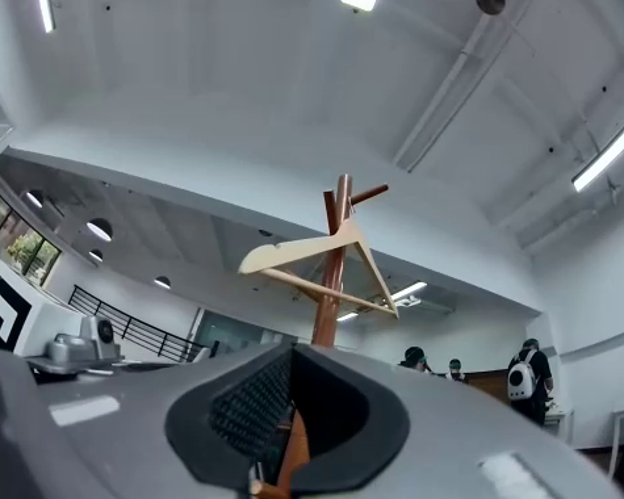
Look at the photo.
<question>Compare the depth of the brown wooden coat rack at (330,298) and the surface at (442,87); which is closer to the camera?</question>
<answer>the brown wooden coat rack at (330,298)</answer>
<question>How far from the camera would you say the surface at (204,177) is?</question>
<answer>about 1.31 meters</answer>
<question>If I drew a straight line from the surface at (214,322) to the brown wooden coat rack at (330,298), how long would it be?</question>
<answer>about 6.58 meters</answer>
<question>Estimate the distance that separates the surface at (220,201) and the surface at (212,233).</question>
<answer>about 3.73 meters</answer>
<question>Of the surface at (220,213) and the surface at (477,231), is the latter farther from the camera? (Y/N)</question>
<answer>Y</answer>
